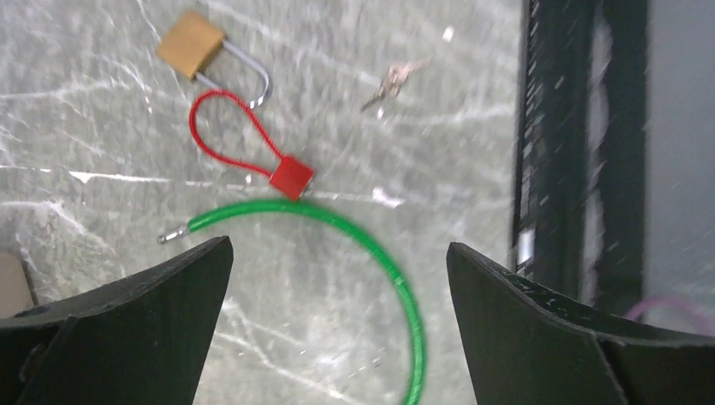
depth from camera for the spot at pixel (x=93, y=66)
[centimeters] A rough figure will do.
About 37 cm.
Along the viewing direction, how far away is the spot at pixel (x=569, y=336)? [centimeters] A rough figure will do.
Somewhere near 7 cm.
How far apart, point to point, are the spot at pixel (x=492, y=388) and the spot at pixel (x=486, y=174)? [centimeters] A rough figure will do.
It comes to 29 cm.
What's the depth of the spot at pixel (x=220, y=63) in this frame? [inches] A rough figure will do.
Approximately 15 in.
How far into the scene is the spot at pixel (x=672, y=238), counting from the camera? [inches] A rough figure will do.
14 in or so.
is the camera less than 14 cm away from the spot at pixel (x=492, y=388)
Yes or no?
Yes.
